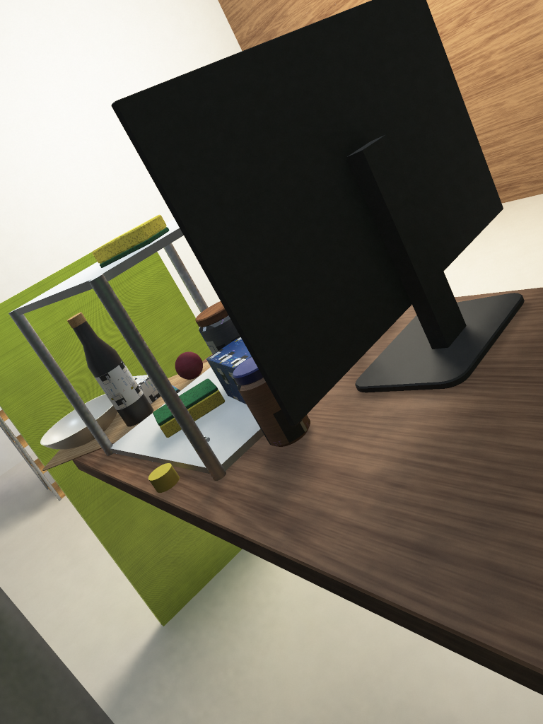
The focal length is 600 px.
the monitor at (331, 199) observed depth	0.688 metres
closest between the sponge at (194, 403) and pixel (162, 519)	the sponge at (194, 403)
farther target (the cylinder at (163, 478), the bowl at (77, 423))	the bowl
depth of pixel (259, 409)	0.751 metres
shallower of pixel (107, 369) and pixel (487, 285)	pixel (107, 369)
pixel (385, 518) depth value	0.552 metres
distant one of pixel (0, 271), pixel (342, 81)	pixel (0, 271)
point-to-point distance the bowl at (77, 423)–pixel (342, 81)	0.891 metres
